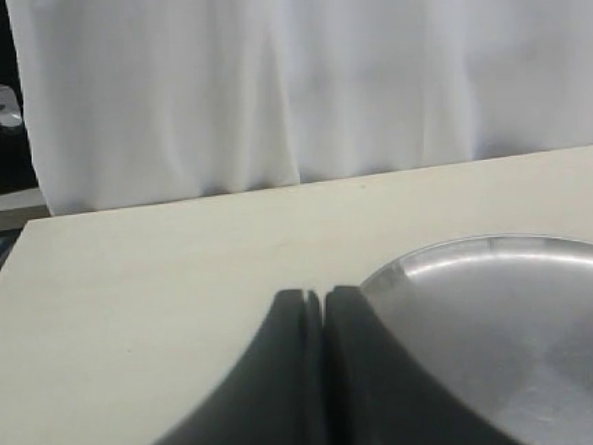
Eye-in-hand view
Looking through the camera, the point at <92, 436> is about 16.3 inches away.
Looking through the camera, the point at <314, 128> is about 26.5 inches away.
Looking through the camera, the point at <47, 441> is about 16.2 inches away.
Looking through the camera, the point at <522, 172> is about 26.6 inches away.
